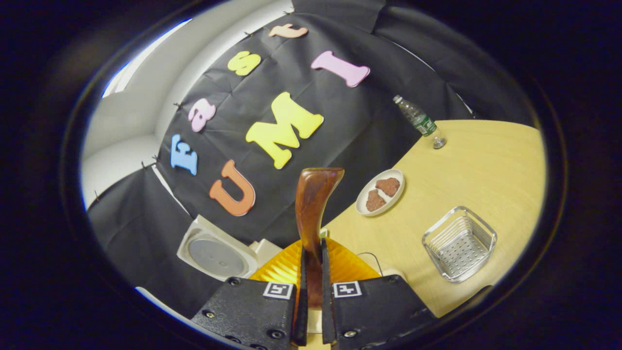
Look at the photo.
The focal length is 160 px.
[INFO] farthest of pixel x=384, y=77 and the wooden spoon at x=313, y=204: pixel x=384, y=77
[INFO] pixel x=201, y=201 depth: 82.8 centimetres
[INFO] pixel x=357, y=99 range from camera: 60.2 centimetres
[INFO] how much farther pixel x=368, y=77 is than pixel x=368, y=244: 18.9 centimetres
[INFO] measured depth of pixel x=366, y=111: 61.6 centimetres
